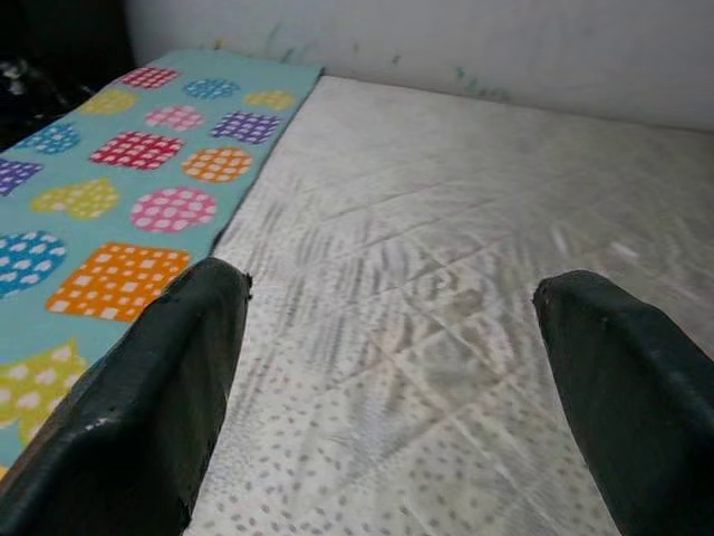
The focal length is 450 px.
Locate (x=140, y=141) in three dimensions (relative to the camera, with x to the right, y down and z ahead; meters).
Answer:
(-0.421, -0.237, 0.892)

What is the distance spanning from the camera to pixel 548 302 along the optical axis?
0.327ft

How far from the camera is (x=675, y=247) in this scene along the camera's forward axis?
2.665 ft

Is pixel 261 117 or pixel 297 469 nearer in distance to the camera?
pixel 297 469

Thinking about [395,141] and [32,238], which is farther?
[395,141]

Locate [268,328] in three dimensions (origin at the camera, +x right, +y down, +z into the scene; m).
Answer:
(-0.108, 0.083, 0.567)

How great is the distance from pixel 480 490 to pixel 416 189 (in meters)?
0.561

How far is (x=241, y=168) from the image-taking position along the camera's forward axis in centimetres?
85.9

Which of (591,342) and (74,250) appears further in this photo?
(74,250)

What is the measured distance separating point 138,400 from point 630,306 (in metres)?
0.078

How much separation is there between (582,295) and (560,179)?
980 millimetres

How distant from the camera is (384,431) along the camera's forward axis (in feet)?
1.556

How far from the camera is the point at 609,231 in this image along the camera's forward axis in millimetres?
826

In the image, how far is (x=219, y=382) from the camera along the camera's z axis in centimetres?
8.4

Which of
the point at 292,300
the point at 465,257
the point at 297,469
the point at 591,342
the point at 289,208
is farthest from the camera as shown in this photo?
the point at 289,208

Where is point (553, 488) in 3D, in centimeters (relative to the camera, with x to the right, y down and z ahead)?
(19.5, 22.1, 44.5)

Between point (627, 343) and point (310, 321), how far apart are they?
526 millimetres

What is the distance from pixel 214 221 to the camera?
0.723 m

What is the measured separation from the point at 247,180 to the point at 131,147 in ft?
0.806

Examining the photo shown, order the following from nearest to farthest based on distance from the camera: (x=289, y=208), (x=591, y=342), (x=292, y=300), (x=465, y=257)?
(x=591, y=342)
(x=292, y=300)
(x=465, y=257)
(x=289, y=208)

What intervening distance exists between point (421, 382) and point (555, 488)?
6.57 inches

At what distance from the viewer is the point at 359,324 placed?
58.9cm

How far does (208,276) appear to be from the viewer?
3.37 inches
